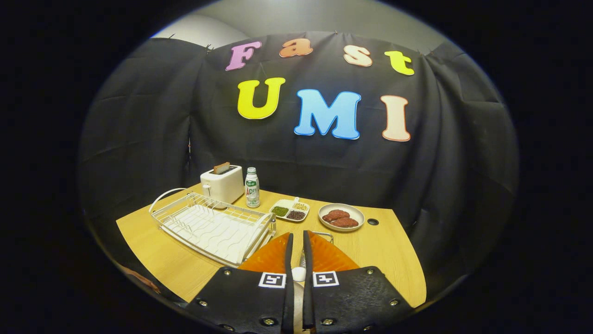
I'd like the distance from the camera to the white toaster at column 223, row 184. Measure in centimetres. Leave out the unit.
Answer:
57.3
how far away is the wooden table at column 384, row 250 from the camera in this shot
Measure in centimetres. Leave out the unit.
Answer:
39.7
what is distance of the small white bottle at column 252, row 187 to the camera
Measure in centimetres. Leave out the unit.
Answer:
61.7
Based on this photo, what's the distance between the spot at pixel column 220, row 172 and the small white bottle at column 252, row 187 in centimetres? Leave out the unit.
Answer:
17.5
